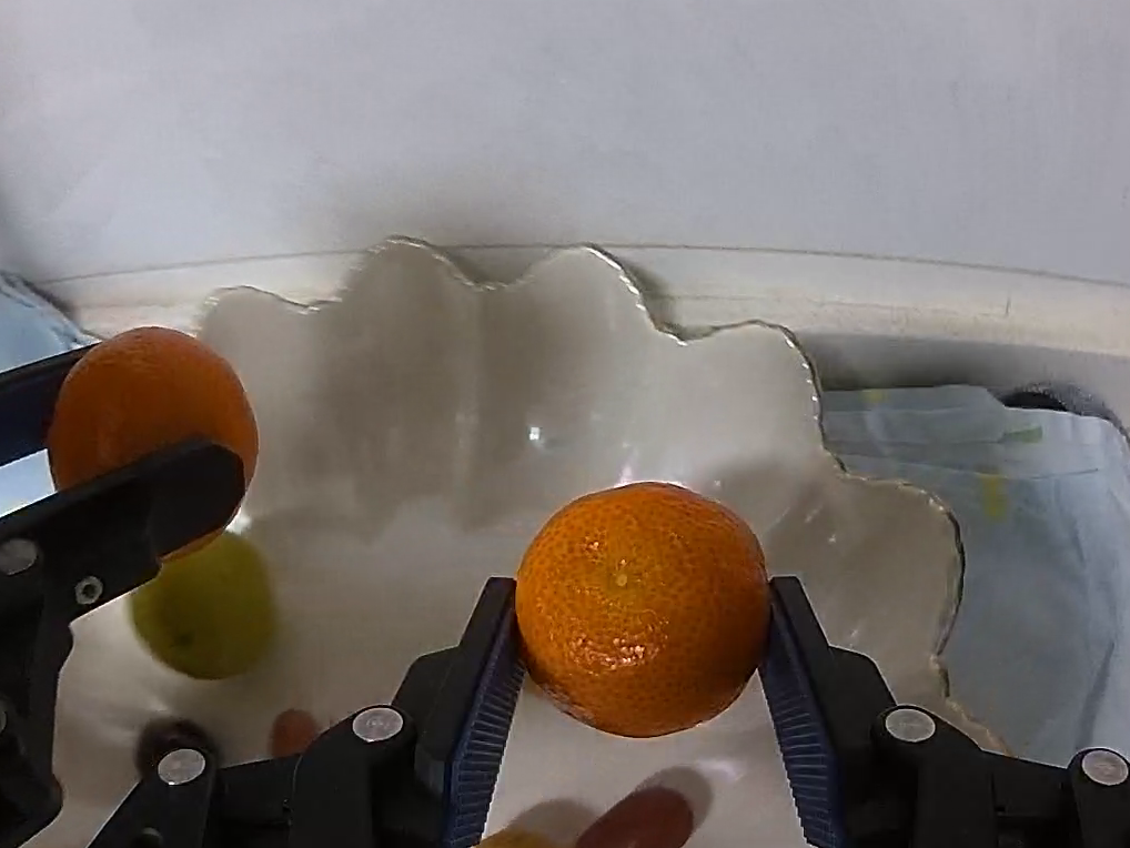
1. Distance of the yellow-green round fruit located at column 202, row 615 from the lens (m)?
Around 0.156 m.
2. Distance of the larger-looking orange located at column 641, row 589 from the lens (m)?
Around 0.099 m.
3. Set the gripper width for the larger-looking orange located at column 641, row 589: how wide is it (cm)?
I'd put it at 4.0 cm.
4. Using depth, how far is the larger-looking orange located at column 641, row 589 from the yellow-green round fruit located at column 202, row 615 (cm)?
Close to 13.8 cm.
